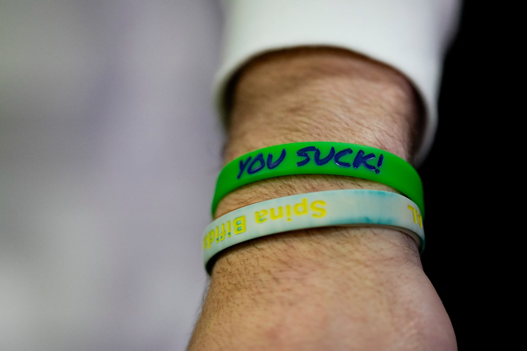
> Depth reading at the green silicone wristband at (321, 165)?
18.9 centimetres
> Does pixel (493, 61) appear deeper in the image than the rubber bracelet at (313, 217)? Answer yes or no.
yes
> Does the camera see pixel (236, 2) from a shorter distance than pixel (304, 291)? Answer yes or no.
no
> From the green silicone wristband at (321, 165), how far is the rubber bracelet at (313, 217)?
1.7 centimetres
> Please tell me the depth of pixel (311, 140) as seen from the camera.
19.7 centimetres
